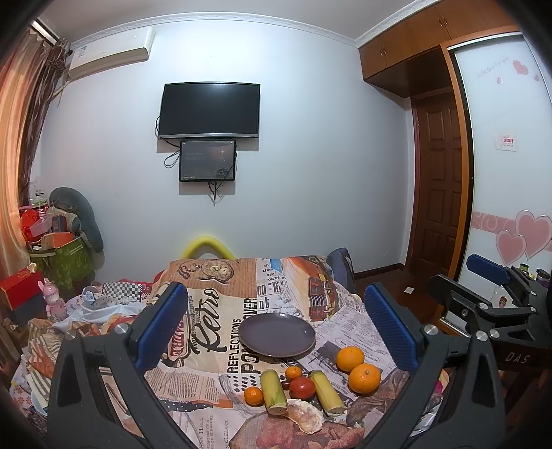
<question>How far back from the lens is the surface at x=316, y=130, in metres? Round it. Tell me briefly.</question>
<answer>The depth of the surface at x=316, y=130 is 1.6m.</answer>
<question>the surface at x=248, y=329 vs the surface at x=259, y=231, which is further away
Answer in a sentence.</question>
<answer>Between the surface at x=248, y=329 and the surface at x=259, y=231, the object deeper in the scene is the surface at x=259, y=231.</answer>
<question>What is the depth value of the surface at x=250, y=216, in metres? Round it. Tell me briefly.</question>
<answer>The surface at x=250, y=216 sits 1.6m from the camera.</answer>
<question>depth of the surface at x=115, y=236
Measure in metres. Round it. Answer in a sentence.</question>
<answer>The camera sees the surface at x=115, y=236 at a depth of 1.3m.</answer>
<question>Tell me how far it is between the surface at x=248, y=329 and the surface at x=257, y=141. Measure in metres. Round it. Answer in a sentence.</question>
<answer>The distance separating the surface at x=248, y=329 and the surface at x=257, y=141 is roughly 1.3m.</answer>
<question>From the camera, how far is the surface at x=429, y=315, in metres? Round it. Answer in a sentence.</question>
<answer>Relative to the camera, the surface at x=429, y=315 sits at a depth of 1.3m.</answer>
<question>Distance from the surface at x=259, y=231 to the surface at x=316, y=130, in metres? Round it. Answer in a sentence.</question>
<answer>The surface at x=259, y=231 lies at a distance from the surface at x=316, y=130 of about 0.9m.</answer>
